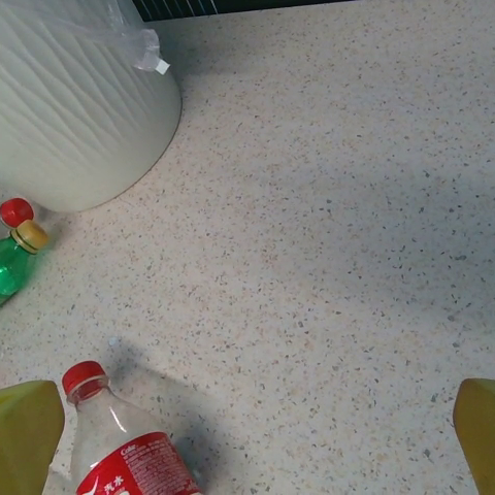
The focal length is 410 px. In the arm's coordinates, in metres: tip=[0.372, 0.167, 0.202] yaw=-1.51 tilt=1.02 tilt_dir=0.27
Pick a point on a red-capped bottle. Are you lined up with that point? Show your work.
Red-capped bottle: at (120, 443)
Going straight down, the gripper lands at: (357, 452)
Offset right in the picture ≈ -0.134 m
Offset up in the picture ≈ 0.004 m
Picture right, in the arm's axes = (cos(yaw), sin(yaw)) = (cos(-1.51), sin(-1.51)) = (0.061, -0.998)
Picture up, in the arm's axes = (-sin(yaw), cos(yaw)) = (0.998, 0.061)
Move = offset right × picture right + offset up × picture up = -0.134 × (0.061, -0.998) + 0.004 × (0.998, 0.061) = (-0.004, 0.134) m
New position = tip + move = (0.372, 0.167) + (-0.004, 0.134) = (0.368, 0.301) m
Distance to move = √((-0.004)² + 0.134²) = 0.134 m
Lined up (within 0.02 m)? 0.134 ≥ 0.02, so no
